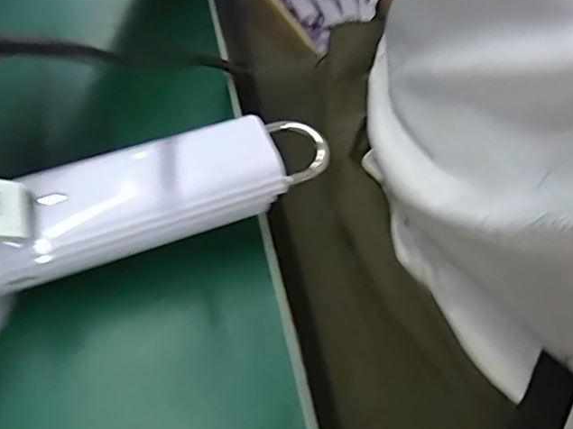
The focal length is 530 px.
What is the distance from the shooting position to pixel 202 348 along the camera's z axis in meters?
0.222

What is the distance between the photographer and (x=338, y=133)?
16.64 inches

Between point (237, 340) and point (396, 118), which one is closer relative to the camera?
point (237, 340)

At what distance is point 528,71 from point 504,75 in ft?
0.052

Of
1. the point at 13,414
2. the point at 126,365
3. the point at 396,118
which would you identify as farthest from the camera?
the point at 396,118

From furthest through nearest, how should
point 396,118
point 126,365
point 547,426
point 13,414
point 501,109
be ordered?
point 396,118, point 547,426, point 501,109, point 126,365, point 13,414

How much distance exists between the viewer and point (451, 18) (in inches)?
12.10

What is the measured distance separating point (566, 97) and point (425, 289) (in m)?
0.164

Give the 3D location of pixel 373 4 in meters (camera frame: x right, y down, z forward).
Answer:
(0.225, -0.551, 1.379)

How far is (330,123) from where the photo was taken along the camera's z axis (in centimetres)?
43.5

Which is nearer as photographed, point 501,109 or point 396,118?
point 501,109

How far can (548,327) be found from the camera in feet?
0.944

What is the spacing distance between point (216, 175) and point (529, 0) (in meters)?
0.178

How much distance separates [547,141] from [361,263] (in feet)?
0.499

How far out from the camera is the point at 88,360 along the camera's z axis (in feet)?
0.691

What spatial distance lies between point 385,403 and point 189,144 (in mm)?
226

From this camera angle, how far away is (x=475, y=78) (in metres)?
0.308

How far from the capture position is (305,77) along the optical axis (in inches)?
21.03

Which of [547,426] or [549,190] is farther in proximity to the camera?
[547,426]

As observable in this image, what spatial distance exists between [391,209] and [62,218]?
10.27 inches

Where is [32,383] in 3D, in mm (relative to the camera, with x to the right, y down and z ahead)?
(-98, 65, 201)

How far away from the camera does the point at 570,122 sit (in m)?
0.255

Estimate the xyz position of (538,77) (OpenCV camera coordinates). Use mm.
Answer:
(124, -68, 267)
